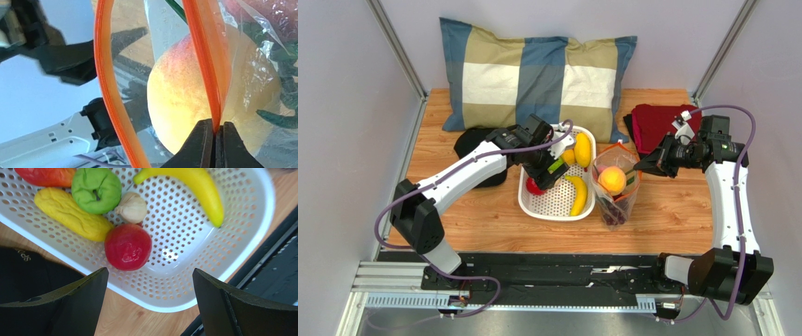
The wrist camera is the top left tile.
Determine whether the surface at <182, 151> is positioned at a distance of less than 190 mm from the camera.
Yep
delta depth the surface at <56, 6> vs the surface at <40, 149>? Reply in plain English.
It's 298 mm farther away.
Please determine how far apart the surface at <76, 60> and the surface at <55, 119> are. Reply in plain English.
Looks like 703 mm.
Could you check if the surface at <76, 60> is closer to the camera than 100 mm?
Nope
